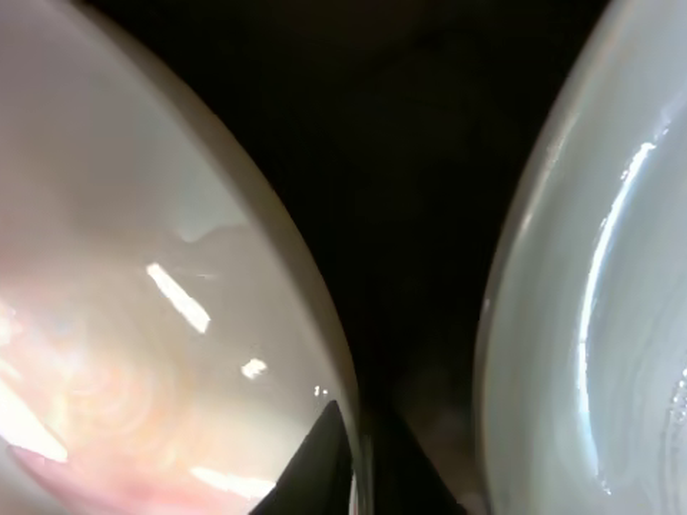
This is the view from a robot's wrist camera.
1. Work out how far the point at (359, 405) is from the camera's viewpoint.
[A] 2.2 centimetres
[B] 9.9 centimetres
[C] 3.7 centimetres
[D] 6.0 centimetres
B
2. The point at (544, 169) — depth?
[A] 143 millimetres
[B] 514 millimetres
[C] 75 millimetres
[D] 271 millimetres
C
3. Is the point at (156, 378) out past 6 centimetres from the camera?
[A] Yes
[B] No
A
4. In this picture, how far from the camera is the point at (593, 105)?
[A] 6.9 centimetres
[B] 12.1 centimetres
A
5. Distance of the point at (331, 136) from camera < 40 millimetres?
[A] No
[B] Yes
A
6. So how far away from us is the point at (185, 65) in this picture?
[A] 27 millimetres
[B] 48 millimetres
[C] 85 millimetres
C
